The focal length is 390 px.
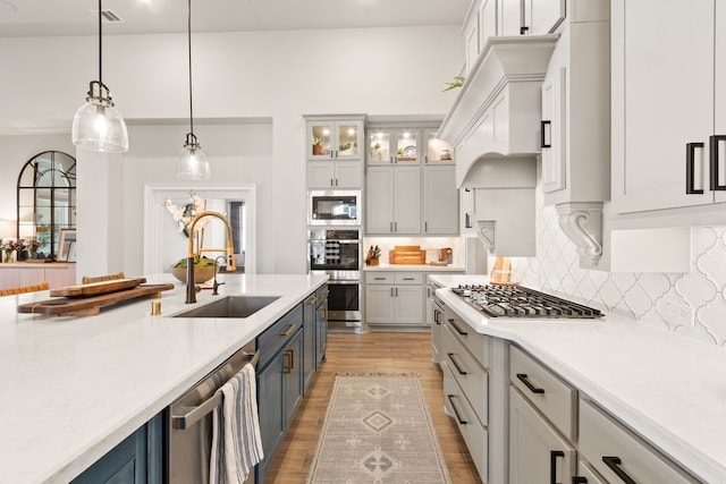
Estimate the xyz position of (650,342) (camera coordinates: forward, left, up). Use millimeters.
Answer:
(1334, -982, -345)

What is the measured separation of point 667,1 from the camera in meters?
1.12

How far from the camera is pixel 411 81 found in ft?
16.6

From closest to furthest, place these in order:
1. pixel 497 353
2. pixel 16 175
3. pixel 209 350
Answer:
1. pixel 209 350
2. pixel 497 353
3. pixel 16 175

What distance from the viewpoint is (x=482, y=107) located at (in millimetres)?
2289

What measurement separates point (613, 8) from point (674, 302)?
43.7 inches

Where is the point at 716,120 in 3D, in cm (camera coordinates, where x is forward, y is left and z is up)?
(95, -86, 29)

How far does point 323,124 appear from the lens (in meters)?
5.02

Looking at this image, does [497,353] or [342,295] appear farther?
[342,295]

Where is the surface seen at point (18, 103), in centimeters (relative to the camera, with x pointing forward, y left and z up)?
(521, 459, 184)

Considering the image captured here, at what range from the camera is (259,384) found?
5.49 feet

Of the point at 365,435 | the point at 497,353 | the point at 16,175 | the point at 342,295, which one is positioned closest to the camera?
the point at 497,353

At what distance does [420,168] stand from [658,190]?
4102 millimetres

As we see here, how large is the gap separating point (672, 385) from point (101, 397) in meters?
1.33

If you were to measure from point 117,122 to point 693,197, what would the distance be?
2.50 m

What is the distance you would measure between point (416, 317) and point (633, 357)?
389cm

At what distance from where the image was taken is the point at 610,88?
1536 mm

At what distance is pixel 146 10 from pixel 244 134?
5.76 ft

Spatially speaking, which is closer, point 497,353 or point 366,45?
point 497,353

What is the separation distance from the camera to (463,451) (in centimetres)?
226

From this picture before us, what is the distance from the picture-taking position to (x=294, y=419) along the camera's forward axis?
2646 millimetres

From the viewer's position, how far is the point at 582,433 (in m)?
1.07

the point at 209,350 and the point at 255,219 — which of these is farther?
the point at 255,219
